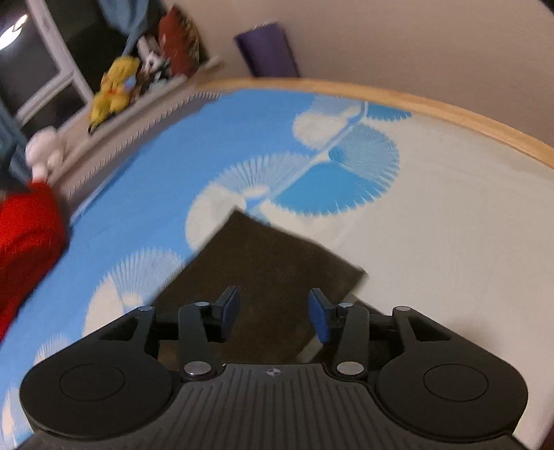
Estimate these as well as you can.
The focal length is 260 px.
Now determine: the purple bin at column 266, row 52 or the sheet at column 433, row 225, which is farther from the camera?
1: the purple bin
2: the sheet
1
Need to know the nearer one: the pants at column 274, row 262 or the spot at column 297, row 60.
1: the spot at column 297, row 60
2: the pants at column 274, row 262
2
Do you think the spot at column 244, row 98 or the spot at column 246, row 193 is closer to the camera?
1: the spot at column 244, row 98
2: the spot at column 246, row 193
2
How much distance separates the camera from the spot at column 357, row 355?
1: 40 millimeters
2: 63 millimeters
2
